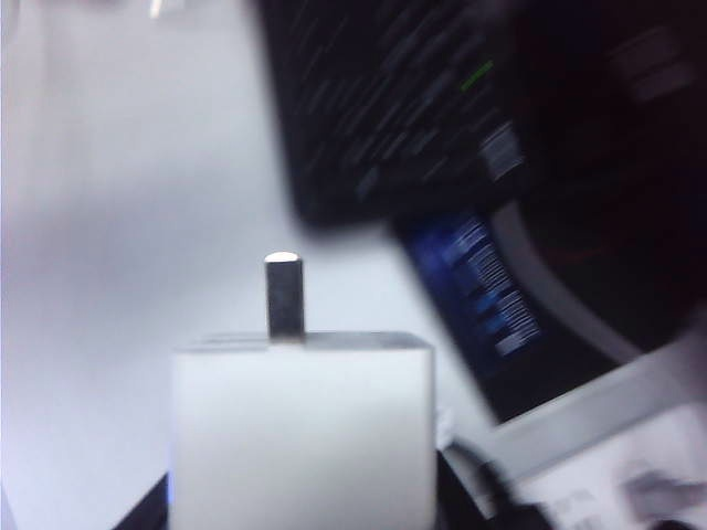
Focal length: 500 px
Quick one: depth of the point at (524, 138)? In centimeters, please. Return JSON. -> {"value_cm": 37}
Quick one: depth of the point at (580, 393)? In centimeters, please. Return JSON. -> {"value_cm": 35}
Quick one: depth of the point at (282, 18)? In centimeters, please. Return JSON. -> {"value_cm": 36}
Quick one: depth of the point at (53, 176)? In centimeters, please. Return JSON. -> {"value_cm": 31}
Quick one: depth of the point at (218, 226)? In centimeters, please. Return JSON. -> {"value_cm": 32}
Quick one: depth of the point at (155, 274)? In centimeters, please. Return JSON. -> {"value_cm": 30}
